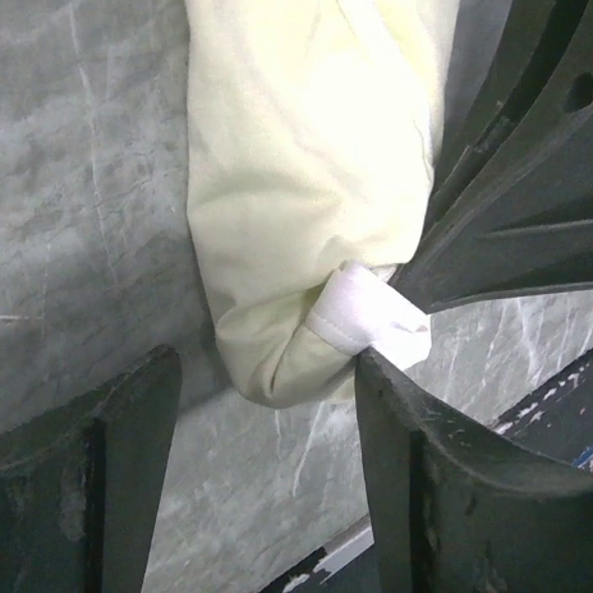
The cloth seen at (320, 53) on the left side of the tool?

No.

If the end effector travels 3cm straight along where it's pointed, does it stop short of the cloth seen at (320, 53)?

Yes.

